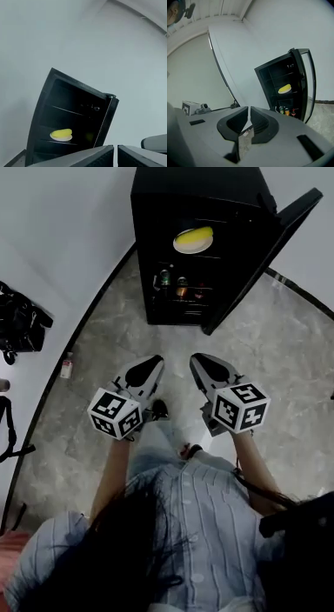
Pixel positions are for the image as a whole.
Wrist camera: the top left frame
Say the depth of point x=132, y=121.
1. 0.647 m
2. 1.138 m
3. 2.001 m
2. 1.138 m
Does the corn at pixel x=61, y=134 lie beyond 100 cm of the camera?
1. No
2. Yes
1. No
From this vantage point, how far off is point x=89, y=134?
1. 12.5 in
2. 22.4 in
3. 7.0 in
2. 22.4 in
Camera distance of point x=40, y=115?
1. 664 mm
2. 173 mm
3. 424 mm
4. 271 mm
3. 424 mm
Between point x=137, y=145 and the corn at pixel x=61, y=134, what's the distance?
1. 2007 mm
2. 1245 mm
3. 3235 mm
2. 1245 mm
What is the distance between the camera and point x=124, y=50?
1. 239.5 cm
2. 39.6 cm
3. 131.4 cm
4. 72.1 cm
3. 131.4 cm
